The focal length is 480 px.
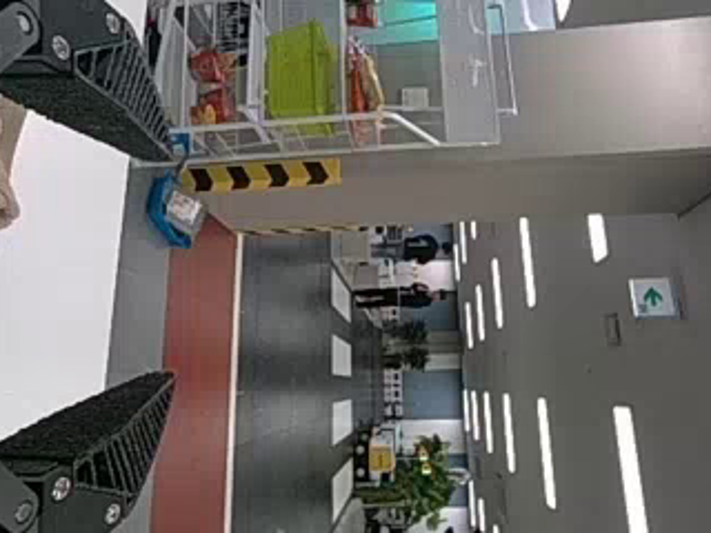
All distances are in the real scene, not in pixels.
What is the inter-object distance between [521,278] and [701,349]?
4442mm

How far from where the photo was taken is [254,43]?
6.933ft

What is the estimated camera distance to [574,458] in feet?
16.045

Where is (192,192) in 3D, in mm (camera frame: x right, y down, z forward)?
(-825, -376, 2433)

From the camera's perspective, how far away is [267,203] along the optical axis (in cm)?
262.4

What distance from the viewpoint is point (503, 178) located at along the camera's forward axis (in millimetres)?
2329

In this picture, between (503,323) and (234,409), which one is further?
(503,323)

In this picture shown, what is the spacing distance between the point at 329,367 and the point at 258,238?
327.8cm

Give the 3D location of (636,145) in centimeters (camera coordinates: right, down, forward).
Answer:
(123.0, -53.1, 208.8)

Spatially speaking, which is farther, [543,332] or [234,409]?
[543,332]

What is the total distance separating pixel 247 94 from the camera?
2038 mm

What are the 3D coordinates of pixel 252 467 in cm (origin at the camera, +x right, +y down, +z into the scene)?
(-70.7, 137.5, 329.4)

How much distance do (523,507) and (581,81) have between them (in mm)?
6883

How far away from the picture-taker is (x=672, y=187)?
2425mm

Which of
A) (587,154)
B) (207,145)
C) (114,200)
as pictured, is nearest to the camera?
(114,200)

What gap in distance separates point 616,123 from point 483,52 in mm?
765

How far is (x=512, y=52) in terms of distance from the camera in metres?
2.290

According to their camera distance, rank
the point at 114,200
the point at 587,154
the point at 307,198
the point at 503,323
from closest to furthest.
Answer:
1. the point at 114,200
2. the point at 587,154
3. the point at 307,198
4. the point at 503,323

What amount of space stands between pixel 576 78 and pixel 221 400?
251.9 centimetres

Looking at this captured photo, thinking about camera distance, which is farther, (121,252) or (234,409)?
(234,409)

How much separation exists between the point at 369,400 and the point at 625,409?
8.040m

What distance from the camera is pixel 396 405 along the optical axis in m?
11.926

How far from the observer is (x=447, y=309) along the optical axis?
12.389 metres
